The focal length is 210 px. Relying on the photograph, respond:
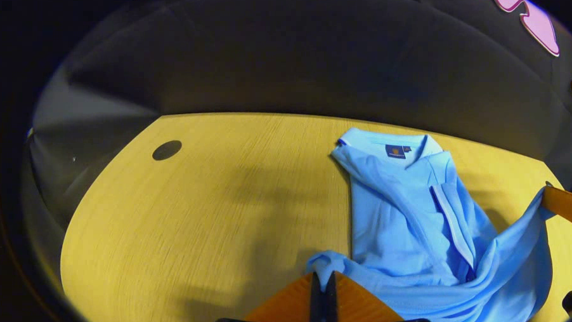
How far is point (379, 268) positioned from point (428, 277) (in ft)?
0.148

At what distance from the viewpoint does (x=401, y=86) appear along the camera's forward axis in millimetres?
251

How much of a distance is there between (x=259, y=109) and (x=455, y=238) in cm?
35.5

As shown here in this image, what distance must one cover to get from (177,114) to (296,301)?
17.01 inches

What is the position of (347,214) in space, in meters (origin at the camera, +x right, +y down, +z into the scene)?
(0.059, 0.059, 0.184)

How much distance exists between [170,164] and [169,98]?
0.581 feet

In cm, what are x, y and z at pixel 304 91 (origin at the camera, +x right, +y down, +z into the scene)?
(2.5, -12.4, 30.0)

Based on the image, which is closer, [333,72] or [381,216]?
[381,216]

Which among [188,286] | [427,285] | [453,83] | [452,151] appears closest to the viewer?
[427,285]

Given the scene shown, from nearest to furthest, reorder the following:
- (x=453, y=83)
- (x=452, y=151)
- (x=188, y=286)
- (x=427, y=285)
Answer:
(x=427, y=285) → (x=188, y=286) → (x=453, y=83) → (x=452, y=151)

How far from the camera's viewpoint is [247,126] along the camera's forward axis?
33.6 centimetres

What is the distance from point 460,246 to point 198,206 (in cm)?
27.4

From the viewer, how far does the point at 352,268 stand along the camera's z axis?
12.4 cm

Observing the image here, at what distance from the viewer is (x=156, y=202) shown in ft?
0.685

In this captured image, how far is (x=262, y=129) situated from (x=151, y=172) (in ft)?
0.630

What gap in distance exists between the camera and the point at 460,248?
4.68 inches

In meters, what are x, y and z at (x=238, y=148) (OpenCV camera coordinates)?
(-0.068, -0.021, 0.288)

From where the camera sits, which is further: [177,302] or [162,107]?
[162,107]

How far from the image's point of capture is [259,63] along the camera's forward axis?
10.46 inches

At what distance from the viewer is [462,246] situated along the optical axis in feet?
0.394

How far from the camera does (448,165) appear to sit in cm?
21.9

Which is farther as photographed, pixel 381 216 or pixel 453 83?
pixel 453 83

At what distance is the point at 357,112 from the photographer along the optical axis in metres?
0.315
